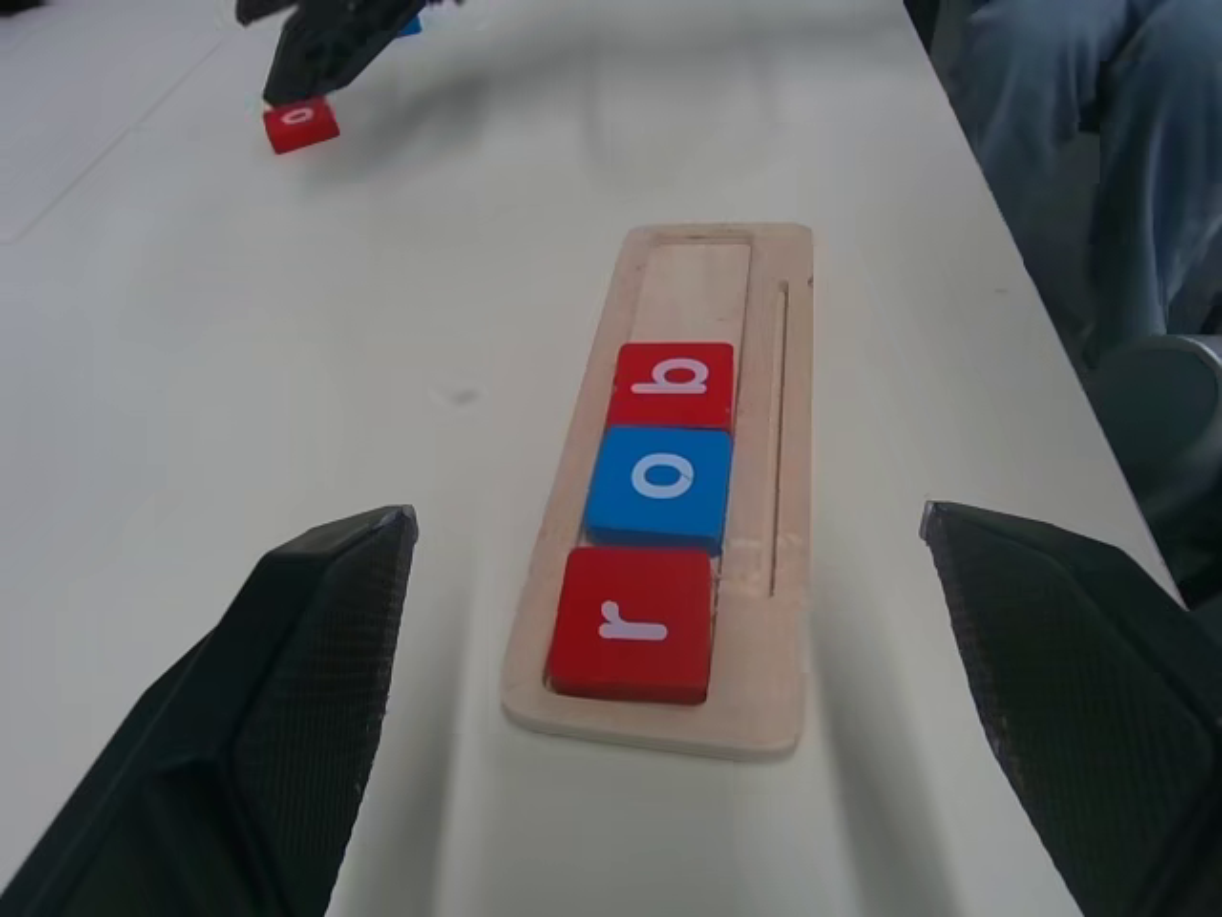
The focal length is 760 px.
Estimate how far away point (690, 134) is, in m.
0.29
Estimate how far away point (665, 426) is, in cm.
17.1
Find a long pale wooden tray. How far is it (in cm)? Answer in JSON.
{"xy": [758, 650], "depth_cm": 13.9}
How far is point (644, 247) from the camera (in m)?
0.23
